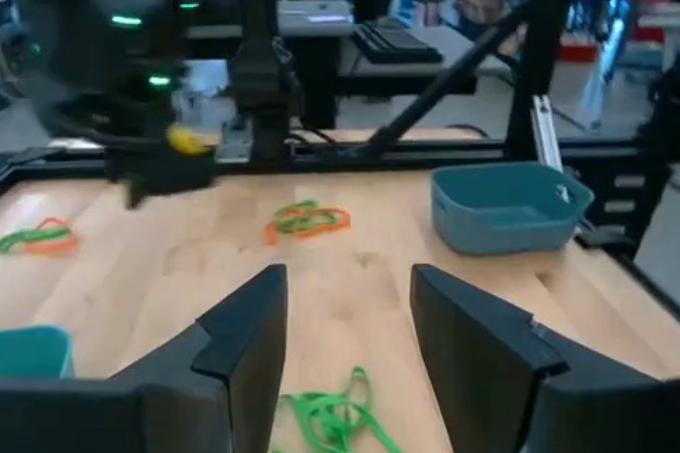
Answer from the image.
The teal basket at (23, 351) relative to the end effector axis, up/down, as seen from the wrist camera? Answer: To line the gripper up with the teal basket at (23, 351) in its own frame, it must move 13.5 cm down.
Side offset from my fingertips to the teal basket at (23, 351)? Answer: The off-center distance of the teal basket at (23, 351) from the gripper centerline is 20.3 cm left.
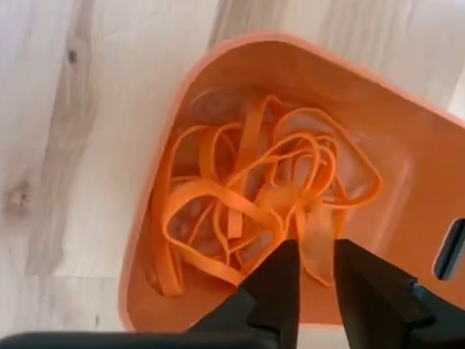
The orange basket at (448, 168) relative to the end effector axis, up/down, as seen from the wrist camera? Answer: To line the gripper up with the orange basket in its own frame, it must move 0.8 cm up.
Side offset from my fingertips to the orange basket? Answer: The off-center distance of the orange basket from the gripper centerline is 7.2 cm right.
